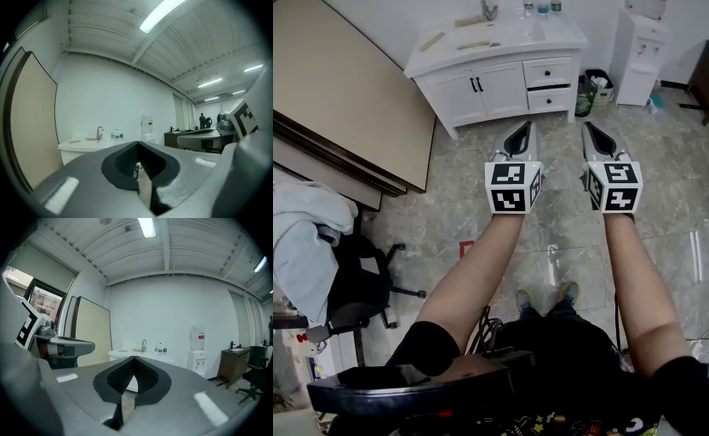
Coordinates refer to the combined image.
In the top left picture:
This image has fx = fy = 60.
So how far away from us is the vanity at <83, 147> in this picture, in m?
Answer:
0.576
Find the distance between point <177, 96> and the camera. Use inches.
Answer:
130.9
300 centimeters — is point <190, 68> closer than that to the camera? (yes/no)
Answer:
yes
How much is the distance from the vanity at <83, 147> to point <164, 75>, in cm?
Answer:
298.8
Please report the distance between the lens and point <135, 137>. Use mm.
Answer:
1437
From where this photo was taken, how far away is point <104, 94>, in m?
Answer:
1.253
